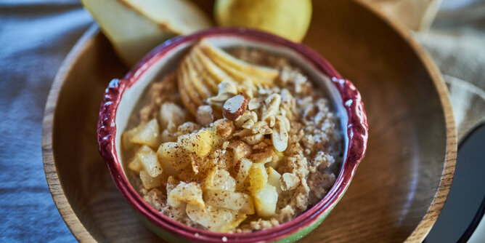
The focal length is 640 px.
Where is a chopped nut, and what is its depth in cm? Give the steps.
Pixel: (271, 108)
Edges: (269, 126), (274, 94)
Size in the image = sqrt((274 - 269)**2 + (126 - 94)**2) = 32 px
Actual size ~ 1.7 cm
Depth = focal length * actual size / size in the image = 640 * 1.7 / 32 = 34.0 cm
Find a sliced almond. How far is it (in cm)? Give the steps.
Pixel: (279, 137)
Edges: (279, 121), (281, 151)
Size in the image = sqrt((281 - 279)**2 + (151 - 121)**2) = 30 px
Actual size ~ 1.6 cm
Depth = focal length * actual size / size in the image = 640 * 1.6 / 30 = 34.1 cm
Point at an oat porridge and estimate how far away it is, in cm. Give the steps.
Pixel: (233, 142)
Edges: (122, 144), (342, 137)
Size in the image = sqrt((342 - 122)**2 + (144 - 137)**2) = 220 px
Actual size ~ 11.7 cm
Depth = focal length * actual size / size in the image = 640 * 11.7 / 220 = 34.0 cm
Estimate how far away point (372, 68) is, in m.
0.43
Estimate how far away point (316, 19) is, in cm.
45.4
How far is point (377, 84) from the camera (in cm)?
42.2
